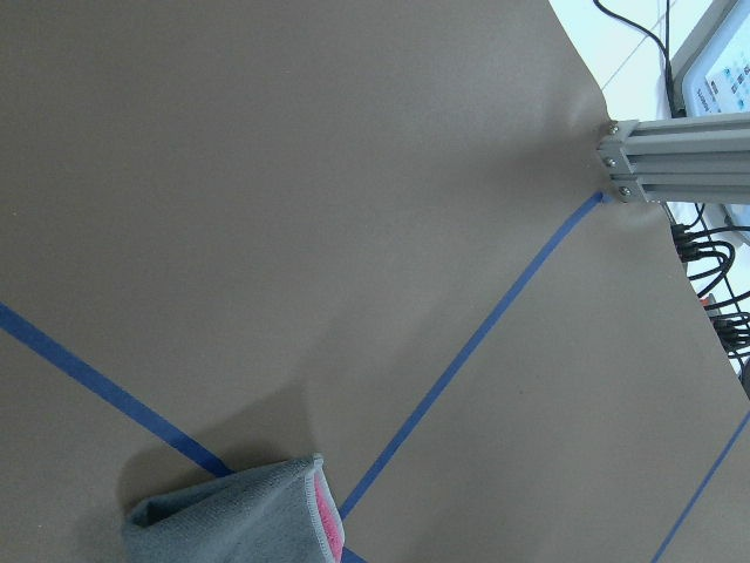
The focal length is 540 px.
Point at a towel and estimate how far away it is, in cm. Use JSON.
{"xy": [272, 513], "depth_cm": 35.0}
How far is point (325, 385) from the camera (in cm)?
37.1
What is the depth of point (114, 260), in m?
0.297
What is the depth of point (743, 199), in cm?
38.8
